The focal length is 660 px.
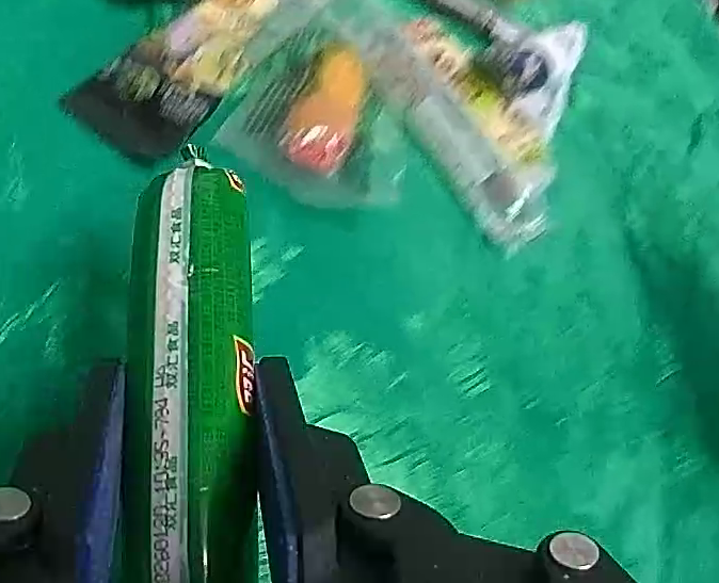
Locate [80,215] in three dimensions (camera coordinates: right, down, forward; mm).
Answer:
(-76, -20, 168)

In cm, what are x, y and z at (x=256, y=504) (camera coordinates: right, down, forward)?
(-1.5, 3.5, 10.4)

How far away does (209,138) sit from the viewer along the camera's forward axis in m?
0.197

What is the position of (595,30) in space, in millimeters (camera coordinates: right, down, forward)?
(180, -177, 430)

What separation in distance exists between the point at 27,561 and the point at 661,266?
299 millimetres

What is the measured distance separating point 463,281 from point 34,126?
0.486 ft

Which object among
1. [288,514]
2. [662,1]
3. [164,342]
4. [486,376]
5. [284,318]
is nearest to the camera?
[288,514]

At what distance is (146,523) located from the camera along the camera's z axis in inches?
3.80

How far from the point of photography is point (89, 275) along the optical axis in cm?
16.1

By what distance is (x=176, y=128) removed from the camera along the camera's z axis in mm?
189

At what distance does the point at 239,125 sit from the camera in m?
0.197

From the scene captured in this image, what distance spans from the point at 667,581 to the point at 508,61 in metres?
0.217

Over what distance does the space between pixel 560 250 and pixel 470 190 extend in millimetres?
50

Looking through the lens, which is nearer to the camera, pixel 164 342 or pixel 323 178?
pixel 164 342

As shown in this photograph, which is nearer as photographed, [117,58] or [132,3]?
[117,58]

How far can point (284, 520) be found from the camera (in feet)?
0.273

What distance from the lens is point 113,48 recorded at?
206 millimetres

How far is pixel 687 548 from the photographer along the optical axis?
21.8cm

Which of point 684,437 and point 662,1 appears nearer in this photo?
point 684,437

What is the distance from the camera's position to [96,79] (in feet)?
0.624

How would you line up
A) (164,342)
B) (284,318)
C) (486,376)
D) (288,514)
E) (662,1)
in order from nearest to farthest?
1. (288,514)
2. (164,342)
3. (284,318)
4. (486,376)
5. (662,1)

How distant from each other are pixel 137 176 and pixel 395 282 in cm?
8.6

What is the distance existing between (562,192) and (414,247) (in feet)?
0.332
